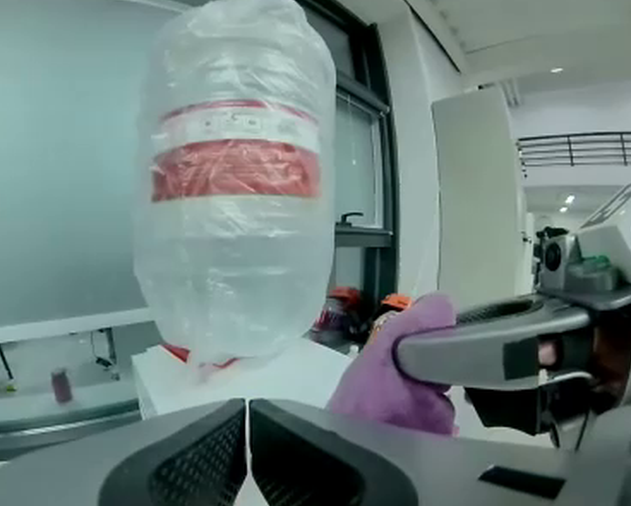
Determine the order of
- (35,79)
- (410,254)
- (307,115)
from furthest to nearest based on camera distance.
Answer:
1. (410,254)
2. (35,79)
3. (307,115)

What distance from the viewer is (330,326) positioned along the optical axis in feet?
5.392

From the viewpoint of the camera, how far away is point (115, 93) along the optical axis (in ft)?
1.969

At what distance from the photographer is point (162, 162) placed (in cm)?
22.6

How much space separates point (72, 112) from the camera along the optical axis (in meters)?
0.509

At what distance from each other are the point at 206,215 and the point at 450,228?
4.859ft

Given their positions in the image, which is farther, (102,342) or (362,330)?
(362,330)

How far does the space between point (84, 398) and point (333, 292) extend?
156.3 centimetres

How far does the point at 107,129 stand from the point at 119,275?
1.546 feet

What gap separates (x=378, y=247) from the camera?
1693 mm

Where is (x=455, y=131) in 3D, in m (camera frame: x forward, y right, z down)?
(1.393, 0.803, -0.673)

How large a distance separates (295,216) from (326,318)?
1.468 m

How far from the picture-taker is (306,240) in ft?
0.939

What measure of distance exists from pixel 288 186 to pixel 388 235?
1.446 metres

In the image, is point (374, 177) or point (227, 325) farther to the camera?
point (374, 177)

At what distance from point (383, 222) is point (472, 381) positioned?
5.207 feet

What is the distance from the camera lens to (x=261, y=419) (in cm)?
8.6

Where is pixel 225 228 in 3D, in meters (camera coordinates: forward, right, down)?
(0.230, -0.082, -0.023)

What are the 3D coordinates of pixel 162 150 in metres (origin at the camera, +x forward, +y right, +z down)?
(0.225, -0.150, -0.110)

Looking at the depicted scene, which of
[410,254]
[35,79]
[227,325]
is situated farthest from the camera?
[410,254]

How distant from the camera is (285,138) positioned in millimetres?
257

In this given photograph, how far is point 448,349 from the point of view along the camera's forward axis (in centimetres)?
12.8

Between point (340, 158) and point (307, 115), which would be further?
point (340, 158)
